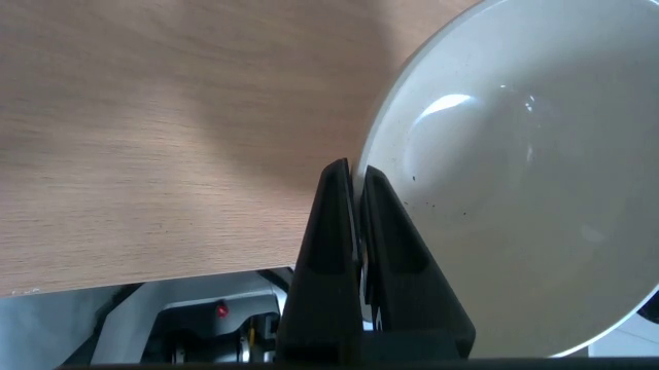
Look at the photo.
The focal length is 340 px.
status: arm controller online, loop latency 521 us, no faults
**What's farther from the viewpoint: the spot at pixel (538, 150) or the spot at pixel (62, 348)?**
spot at pixel (62, 348)

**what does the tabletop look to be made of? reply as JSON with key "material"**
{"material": "wood"}

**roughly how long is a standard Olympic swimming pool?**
50 metres

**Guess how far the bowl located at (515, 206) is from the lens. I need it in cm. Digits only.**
16.9

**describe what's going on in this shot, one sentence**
A black two-finger gripper is at the rim of a pale, glossy bowl near the edge of a wood-look table, with some dark equipment below.

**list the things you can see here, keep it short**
white bowl, black gripper fingers, wooden tabletop, some dark hardware

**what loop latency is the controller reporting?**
521 us

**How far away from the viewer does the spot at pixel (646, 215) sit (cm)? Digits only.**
14.7

